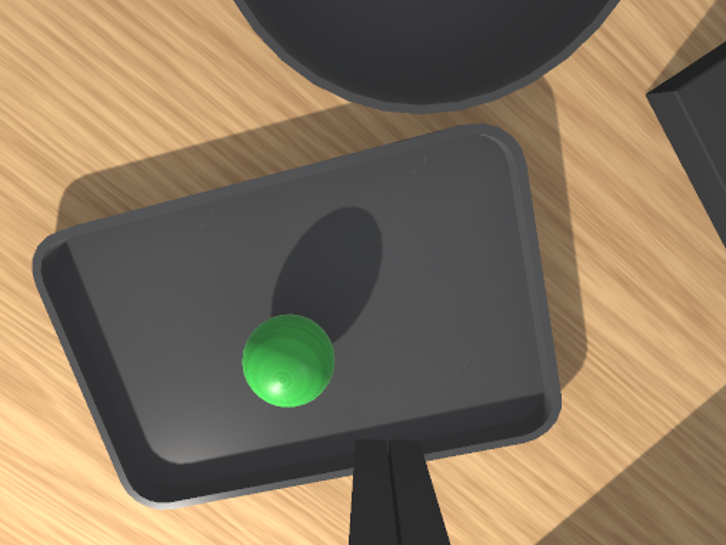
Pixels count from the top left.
Check whether the distance from the camera to the ball near (287,361) exceeds 0.1 m. True or false? True
quick check: the point at (43,489) or the tray near (333,255) closer to cam? Tell me briefly. It looks like the tray near (333,255) is nearer.
What's the depth of the point at (316,252) in this frame? I need it in m. Tell me briefly. 0.255 m.
